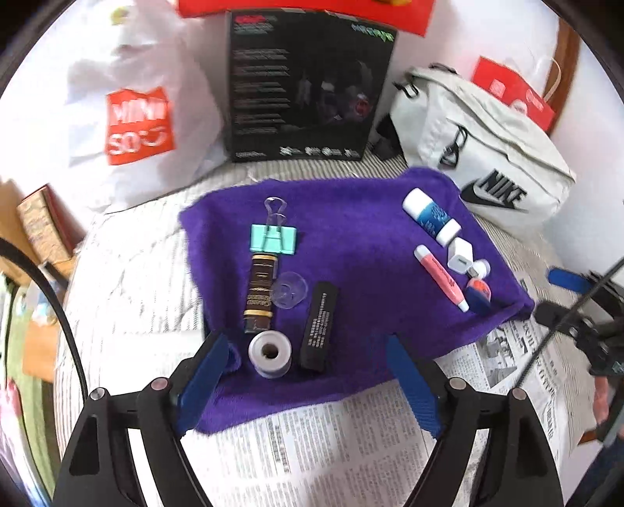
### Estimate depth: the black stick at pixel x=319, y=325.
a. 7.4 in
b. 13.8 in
a. 7.4 in

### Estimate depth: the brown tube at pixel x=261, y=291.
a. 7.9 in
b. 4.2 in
a. 7.9 in

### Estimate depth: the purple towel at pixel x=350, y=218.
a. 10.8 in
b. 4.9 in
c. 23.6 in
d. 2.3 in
a. 10.8 in

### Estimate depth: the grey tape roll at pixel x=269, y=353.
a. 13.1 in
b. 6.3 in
b. 6.3 in

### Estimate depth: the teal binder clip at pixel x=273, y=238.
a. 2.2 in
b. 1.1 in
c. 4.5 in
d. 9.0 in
d. 9.0 in

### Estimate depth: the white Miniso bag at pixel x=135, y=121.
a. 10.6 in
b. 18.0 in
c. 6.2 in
c. 6.2 in

